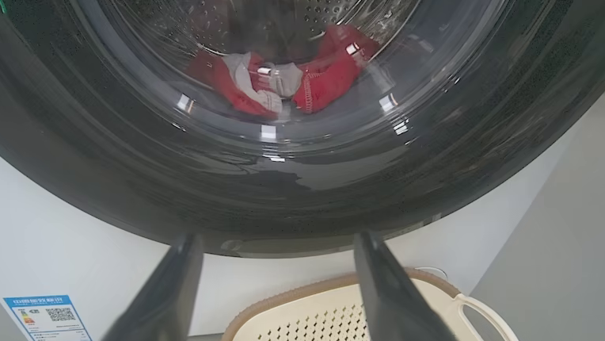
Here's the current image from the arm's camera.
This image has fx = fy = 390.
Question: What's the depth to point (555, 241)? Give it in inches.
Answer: 30.7 in

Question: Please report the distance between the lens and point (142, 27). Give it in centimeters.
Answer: 29.2 cm

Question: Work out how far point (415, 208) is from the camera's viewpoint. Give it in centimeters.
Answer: 36.0 cm

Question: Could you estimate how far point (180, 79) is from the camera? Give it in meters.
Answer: 0.317 m

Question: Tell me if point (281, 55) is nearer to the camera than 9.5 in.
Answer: No

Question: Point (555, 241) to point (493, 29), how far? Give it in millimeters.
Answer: 641 mm

